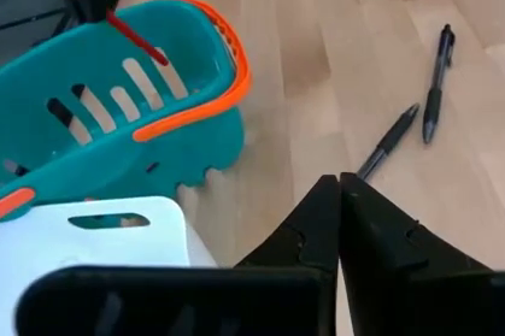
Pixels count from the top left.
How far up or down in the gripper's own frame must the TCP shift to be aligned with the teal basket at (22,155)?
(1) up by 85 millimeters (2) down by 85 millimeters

2

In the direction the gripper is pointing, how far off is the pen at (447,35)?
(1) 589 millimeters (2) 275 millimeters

2

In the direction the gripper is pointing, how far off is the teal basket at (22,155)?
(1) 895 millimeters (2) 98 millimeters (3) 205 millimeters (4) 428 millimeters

3

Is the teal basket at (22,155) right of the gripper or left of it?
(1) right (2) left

2

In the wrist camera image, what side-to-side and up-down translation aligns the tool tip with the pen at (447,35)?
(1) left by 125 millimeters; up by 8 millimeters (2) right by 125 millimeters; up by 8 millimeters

2

